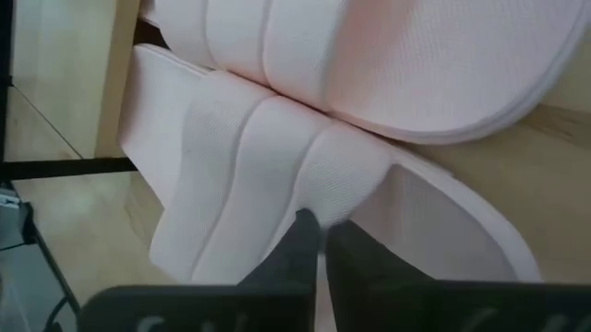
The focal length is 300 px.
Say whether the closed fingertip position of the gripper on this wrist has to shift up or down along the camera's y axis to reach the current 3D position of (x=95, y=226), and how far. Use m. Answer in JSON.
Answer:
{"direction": "down", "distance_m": 0.038}

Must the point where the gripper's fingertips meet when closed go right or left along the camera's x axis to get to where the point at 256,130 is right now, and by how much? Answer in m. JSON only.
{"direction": "left", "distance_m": 0.024}

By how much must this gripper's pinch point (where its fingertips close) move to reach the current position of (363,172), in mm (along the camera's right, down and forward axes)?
(12, -17, -15)

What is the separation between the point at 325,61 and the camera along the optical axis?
9.7 cm

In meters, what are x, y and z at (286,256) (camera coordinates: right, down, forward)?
(-0.001, 0.020, 0.069)

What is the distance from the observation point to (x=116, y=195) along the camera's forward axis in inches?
10.27

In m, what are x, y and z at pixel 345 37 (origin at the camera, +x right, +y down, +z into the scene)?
(0.017, -0.041, 0.094)

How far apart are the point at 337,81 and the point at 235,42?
0.147 feet

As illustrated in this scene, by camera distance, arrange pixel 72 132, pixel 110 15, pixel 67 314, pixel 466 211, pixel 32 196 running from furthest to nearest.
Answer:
pixel 32 196 → pixel 67 314 → pixel 72 132 → pixel 110 15 → pixel 466 211

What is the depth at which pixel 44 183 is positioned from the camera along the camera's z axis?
1.193 ft

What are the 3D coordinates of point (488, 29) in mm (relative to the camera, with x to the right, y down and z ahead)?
(54, -39, 82)

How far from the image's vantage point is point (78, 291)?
313 millimetres

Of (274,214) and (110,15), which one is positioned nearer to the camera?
(274,214)

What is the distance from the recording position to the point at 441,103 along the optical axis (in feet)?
0.29

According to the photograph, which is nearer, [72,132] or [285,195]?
[285,195]

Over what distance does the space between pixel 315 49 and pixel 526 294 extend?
0.278 feet

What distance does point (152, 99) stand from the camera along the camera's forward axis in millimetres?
175

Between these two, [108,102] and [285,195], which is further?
[108,102]

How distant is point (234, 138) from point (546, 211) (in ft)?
0.36

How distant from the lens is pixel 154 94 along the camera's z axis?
0.17 meters

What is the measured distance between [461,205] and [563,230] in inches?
1.44

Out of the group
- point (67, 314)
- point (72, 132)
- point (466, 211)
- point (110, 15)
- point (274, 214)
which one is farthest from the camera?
point (67, 314)

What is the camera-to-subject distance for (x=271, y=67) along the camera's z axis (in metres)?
0.11

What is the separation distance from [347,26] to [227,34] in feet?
0.16

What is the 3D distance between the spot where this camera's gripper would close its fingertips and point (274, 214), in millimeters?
18

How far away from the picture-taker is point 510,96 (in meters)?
0.08

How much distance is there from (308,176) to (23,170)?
0.17m
